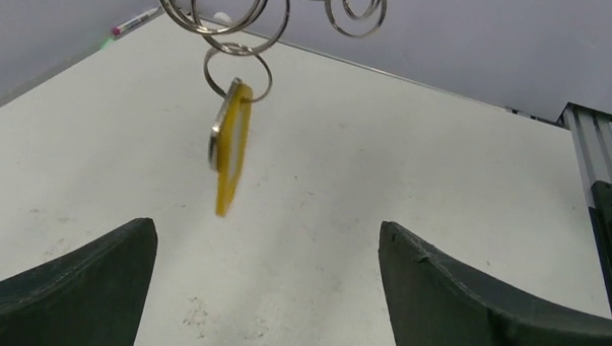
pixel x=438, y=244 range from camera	46.3 cm
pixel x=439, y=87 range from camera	80.0 cm
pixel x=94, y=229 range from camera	40.0 cm
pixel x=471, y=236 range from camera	47.8 cm
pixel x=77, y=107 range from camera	53.5 cm
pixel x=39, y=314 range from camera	7.5 cm
